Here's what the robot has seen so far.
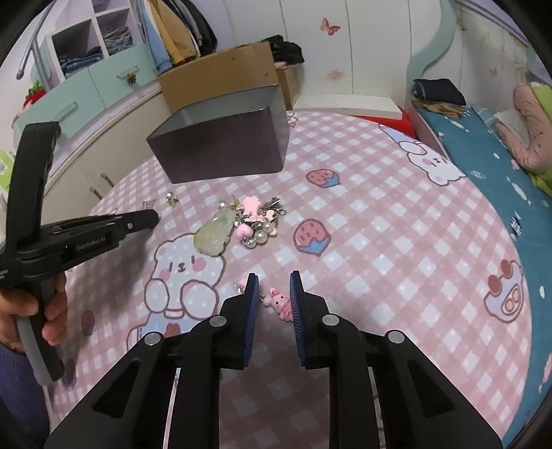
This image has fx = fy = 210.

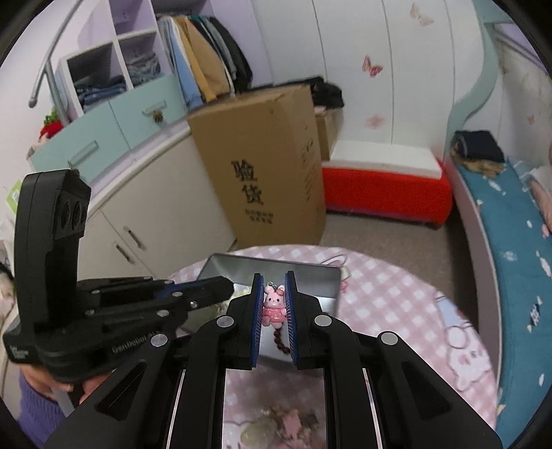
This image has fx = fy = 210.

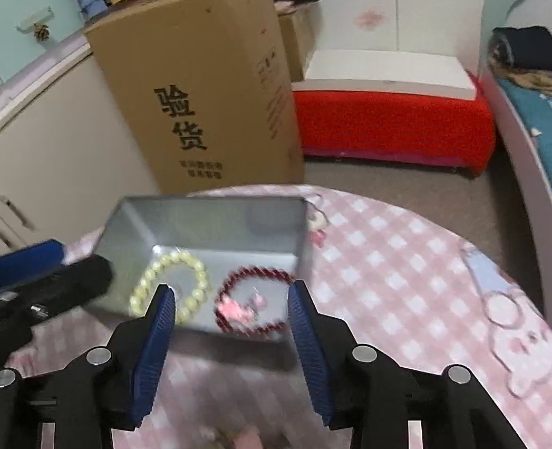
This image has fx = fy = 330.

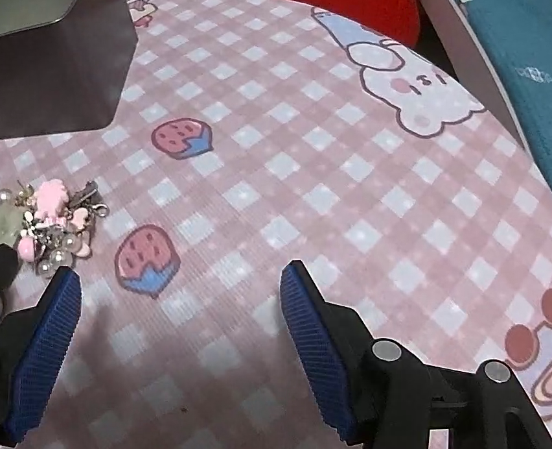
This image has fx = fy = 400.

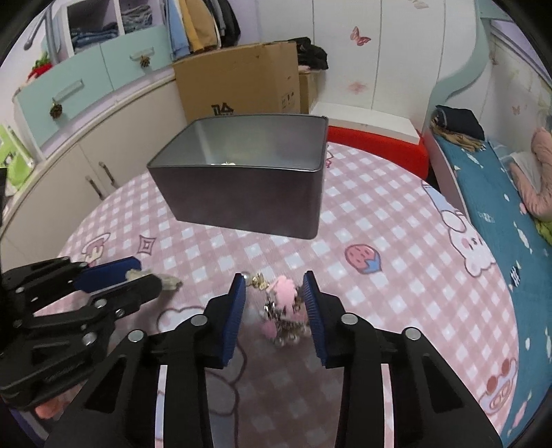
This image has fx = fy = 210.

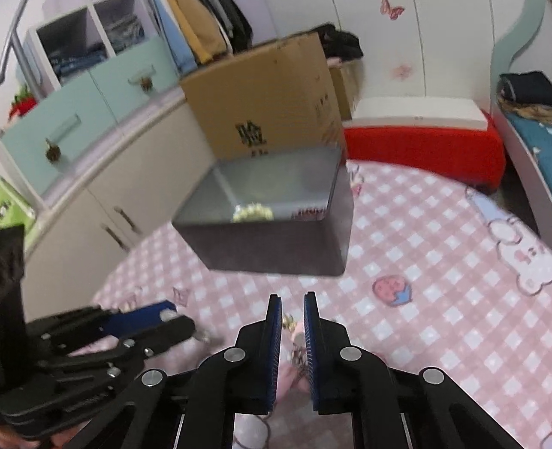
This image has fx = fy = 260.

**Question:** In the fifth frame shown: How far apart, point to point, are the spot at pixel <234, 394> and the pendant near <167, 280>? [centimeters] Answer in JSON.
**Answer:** {"value_cm": 9.9}

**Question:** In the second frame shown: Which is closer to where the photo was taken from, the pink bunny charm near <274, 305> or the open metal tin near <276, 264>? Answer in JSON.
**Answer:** {"value": "pink bunny charm"}

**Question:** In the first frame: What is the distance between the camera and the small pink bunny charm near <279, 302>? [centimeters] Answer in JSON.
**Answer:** {"value_cm": 12.9}

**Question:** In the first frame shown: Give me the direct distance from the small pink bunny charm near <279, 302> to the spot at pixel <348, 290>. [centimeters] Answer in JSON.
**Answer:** {"value_cm": 4.4}

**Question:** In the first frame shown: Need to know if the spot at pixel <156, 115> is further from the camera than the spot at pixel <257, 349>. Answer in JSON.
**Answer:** {"value": true}

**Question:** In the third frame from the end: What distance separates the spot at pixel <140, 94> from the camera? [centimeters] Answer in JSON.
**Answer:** {"value_cm": 21.0}

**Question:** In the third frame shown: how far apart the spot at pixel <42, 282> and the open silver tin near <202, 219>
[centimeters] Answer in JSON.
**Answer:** {"value_cm": 14.8}

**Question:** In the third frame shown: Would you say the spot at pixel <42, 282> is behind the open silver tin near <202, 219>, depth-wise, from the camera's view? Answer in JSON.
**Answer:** {"value": false}

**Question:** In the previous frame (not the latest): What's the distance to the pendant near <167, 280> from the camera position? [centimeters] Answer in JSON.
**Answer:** {"value_cm": 15.0}

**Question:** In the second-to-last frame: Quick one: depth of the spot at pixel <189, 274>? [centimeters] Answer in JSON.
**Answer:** {"value_cm": 16.7}

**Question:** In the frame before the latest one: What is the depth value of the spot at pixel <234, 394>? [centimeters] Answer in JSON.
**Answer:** {"value_cm": 10.6}

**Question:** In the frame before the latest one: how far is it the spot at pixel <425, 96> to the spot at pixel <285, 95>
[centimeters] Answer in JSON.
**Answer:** {"value_cm": 99.2}

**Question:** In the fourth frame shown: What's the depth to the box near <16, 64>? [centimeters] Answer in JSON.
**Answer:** {"value_cm": 15.2}

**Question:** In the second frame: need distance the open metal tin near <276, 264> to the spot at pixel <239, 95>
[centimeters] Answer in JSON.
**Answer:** {"value_cm": 109.3}

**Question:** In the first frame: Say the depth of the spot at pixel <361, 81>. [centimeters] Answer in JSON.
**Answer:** {"value_cm": 108.6}

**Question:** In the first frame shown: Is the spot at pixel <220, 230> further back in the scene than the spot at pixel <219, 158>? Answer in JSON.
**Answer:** {"value": false}

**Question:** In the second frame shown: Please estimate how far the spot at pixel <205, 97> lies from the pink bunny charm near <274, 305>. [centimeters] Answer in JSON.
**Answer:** {"value_cm": 102.4}

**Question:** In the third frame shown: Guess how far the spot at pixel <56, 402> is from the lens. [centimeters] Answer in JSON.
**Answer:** {"value_cm": 5.6}

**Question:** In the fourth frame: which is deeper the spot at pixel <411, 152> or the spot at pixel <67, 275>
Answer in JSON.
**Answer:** {"value": "spot at pixel <411, 152>"}

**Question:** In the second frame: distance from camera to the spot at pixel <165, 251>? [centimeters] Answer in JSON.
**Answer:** {"value_cm": 82.8}

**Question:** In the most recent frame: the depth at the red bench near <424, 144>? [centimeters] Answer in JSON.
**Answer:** {"value_cm": 101.7}

